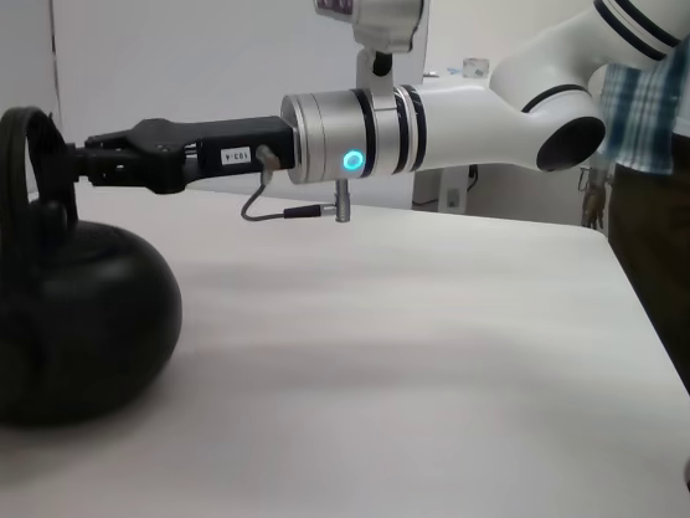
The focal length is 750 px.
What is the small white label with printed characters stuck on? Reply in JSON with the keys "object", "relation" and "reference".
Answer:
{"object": "small white label", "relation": "on", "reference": "black gripper"}
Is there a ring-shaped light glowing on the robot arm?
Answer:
Yes, a blue ring-shaped light is glowing on the arm.
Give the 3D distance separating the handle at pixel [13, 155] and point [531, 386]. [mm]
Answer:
318 mm
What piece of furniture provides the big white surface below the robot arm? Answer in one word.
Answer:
Table
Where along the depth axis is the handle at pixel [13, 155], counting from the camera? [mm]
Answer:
361 mm
